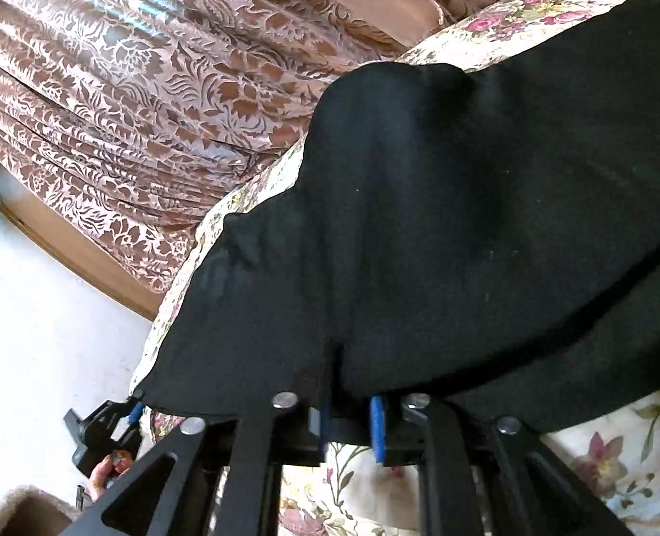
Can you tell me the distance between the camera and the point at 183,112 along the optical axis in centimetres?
52.5

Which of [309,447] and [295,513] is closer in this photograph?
[309,447]

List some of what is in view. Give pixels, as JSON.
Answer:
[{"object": "black pants", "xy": [468, 218]}, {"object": "floral cover", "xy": [652, 441]}]

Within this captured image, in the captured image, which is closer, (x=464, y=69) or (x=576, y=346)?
(x=576, y=346)

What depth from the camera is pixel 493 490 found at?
0.168 ft

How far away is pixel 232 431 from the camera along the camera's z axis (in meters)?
0.074

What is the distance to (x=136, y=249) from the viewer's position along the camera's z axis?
33.30 inches

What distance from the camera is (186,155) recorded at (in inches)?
24.34

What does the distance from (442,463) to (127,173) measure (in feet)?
2.915

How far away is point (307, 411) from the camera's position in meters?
0.081

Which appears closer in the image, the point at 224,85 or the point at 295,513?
the point at 295,513

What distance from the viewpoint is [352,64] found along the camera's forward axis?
17.14 inches

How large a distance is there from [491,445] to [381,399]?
0.120ft

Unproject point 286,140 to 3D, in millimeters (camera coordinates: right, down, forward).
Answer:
(-96, -279, 605)

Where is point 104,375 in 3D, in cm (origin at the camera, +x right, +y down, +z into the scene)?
(-133.7, 61.7, 128.7)

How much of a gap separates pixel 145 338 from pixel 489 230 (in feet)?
6.653

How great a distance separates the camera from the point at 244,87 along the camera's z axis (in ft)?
1.631

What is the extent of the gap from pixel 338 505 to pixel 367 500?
0.017 metres
